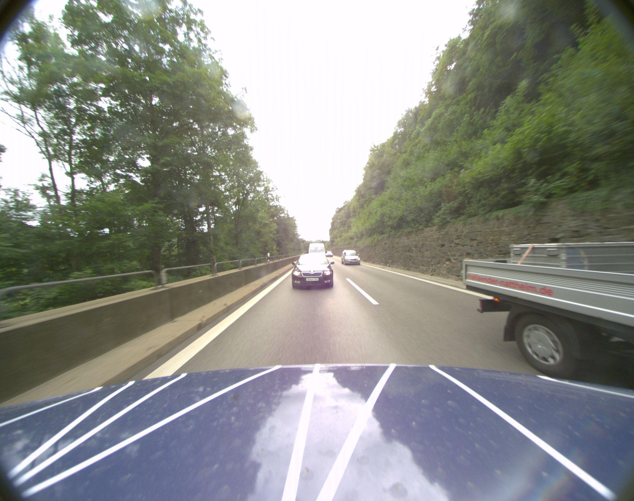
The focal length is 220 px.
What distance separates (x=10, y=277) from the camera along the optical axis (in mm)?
12875

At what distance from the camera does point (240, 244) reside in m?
34.3

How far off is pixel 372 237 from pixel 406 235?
10.7 metres

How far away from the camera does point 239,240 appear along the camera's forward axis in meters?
32.8

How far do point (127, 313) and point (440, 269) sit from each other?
565 cm

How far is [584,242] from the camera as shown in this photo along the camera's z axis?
7.04ft

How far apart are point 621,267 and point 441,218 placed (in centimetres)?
1150

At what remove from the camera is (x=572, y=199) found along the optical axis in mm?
2427

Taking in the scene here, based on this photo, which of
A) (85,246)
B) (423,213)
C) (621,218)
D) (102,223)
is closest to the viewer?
(621,218)

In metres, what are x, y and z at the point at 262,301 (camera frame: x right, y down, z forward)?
(-1.92, 1.67, 7.60)

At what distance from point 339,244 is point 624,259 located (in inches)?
2633

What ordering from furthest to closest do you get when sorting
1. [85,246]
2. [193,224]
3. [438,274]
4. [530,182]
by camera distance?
[193,224] → [85,246] → [530,182] → [438,274]

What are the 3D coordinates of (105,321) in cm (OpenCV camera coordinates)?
(-316, 101, 330)

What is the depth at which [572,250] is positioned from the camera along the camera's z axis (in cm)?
225

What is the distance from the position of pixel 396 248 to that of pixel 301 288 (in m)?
12.1

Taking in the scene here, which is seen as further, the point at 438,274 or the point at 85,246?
the point at 85,246

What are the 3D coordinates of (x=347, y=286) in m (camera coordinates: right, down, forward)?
(1.37, 1.55, 10.27)

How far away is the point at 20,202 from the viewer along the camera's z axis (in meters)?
13.9

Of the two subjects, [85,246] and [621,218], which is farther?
[85,246]

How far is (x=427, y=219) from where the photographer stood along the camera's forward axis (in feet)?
47.5

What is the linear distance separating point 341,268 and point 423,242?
779cm

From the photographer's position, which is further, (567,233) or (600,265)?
(567,233)

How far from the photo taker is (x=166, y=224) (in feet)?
31.5
